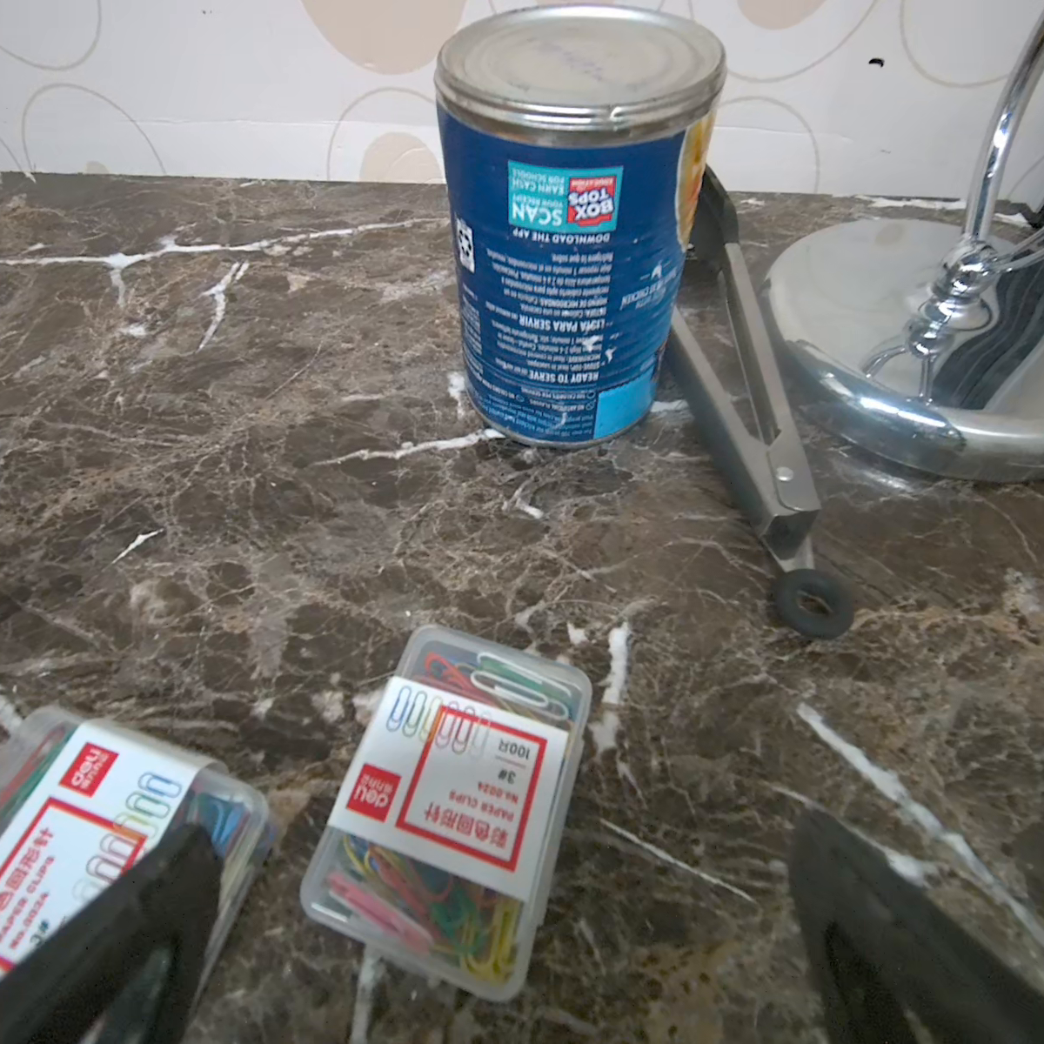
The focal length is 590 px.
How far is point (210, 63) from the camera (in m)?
0.372
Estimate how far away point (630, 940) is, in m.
0.140
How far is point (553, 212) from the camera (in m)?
0.164
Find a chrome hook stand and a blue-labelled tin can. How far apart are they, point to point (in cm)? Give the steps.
Chrome hook stand: pixel (970, 360), depth: about 22.8 cm
Blue-labelled tin can: pixel (576, 92), depth: about 15.6 cm
Offset in the image plane: about 17.0 cm
Depth offset = 22.8 - 15.6 = 7.2 cm
Total distance = sqrt(offset in the image plane^2 + depth offset^2) = sqrt(17.0^2 + 7.2^2) = 18.5 cm
